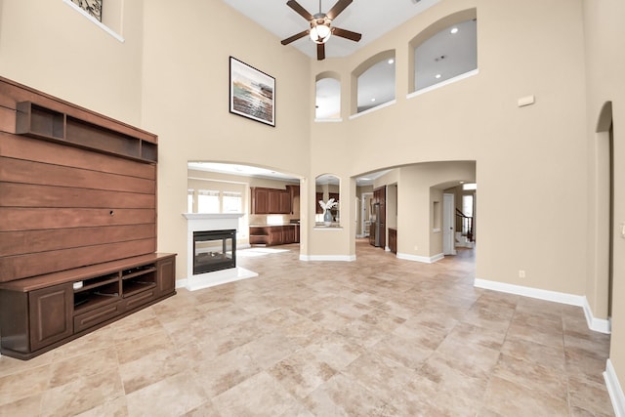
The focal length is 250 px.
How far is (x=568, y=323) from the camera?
305cm

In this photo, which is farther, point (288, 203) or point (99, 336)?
point (288, 203)

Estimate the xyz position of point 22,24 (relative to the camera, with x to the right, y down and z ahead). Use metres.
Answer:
(-3.09, -1.96, 2.65)

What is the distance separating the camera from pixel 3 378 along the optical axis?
201cm

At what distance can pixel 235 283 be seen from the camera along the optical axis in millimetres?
4730

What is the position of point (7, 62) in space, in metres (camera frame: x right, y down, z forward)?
(-3.10, -1.49, 2.52)

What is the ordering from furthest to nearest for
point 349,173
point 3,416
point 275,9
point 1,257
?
point 349,173, point 275,9, point 1,257, point 3,416

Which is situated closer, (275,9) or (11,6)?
(11,6)

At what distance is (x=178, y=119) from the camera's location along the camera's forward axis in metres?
4.41

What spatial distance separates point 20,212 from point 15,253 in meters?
0.41

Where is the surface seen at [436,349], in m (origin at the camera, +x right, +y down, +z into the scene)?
(1.22, 1.39, 2.44)

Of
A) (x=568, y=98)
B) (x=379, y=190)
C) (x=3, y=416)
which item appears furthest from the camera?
(x=379, y=190)

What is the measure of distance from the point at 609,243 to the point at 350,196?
15.3 ft

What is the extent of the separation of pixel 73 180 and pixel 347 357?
12.2ft

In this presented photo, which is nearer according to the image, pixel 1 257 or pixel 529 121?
pixel 1 257

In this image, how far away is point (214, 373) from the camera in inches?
81.2

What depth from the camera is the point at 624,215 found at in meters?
1.75

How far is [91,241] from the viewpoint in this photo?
125 inches

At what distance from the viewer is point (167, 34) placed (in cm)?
431

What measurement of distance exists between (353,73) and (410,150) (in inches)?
119

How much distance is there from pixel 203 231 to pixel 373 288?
3355 mm

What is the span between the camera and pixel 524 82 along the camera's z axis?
159 inches

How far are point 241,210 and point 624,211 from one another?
31.9 ft
